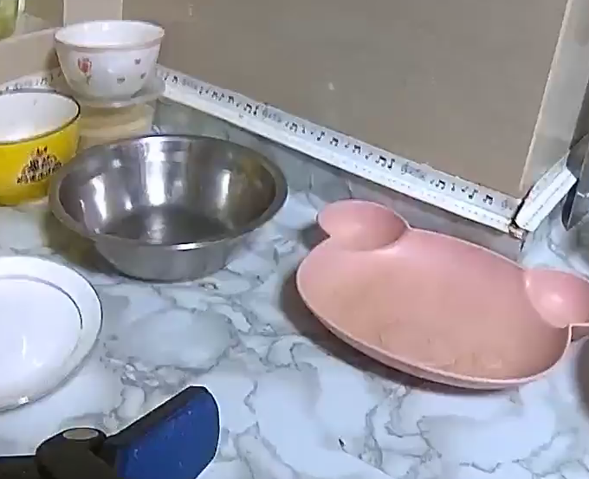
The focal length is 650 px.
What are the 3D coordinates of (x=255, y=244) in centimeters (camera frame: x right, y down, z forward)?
(-3.2, 0.4, 53.6)

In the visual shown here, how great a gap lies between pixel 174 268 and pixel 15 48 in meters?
0.322

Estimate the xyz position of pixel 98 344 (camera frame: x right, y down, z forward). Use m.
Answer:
(-0.133, 0.069, 0.418)

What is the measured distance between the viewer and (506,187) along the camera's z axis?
0.487 m

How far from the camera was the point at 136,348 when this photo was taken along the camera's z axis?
418mm

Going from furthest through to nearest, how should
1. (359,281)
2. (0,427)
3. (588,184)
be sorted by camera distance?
(588,184) → (359,281) → (0,427)

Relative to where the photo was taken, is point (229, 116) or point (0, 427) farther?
point (229, 116)

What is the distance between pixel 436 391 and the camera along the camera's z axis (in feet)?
1.321

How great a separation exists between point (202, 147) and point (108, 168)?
0.083 m

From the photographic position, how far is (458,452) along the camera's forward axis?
1.180ft

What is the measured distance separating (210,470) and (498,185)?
307mm

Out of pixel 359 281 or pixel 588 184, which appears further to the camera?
pixel 588 184

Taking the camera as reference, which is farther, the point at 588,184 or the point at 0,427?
the point at 588,184

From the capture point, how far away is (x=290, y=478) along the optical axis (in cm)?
34.0

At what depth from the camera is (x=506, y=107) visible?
0.461m

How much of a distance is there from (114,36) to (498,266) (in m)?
0.440

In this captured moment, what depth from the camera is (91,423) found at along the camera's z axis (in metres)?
0.360

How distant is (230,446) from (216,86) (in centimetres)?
39.1

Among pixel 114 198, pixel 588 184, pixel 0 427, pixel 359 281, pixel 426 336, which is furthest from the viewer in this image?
pixel 588 184

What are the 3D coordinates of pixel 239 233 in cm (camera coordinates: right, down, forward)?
(-3.9, -0.4, 45.3)

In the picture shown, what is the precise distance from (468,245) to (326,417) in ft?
0.647

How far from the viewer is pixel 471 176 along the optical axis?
503mm

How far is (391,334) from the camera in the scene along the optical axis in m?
0.444
